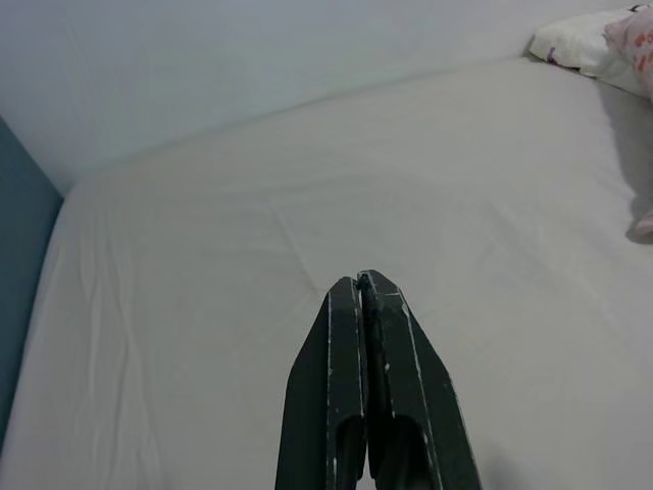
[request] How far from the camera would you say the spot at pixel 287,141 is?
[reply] 79.2 cm
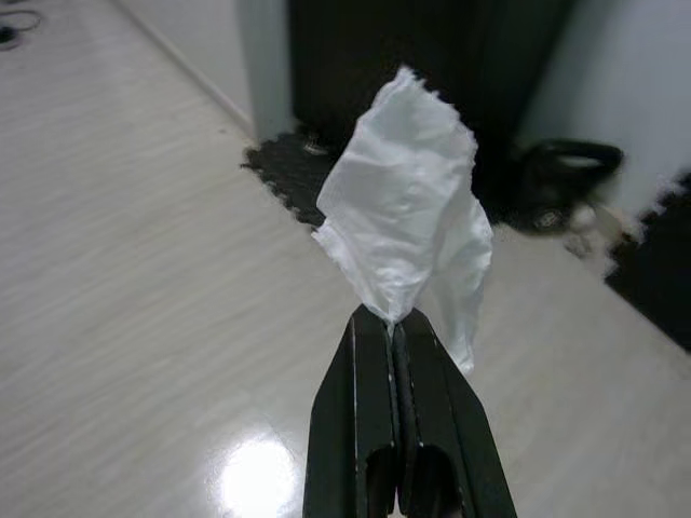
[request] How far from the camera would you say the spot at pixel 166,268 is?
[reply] 94.9 cm
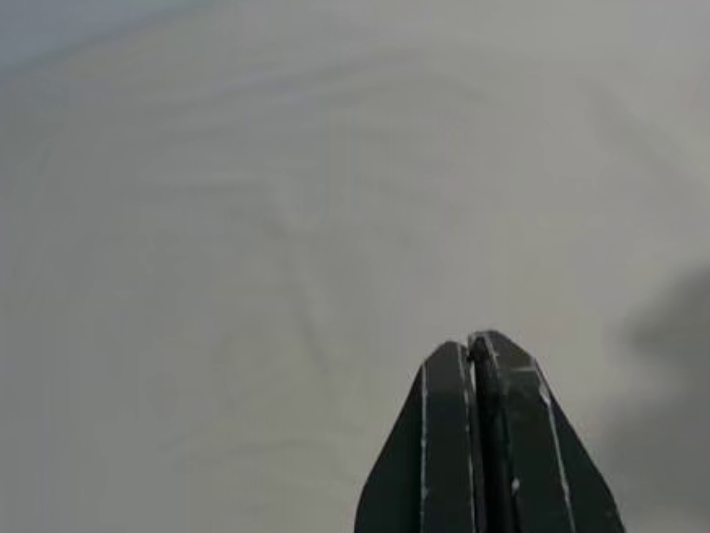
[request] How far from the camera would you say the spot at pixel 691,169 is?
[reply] 40.5 cm
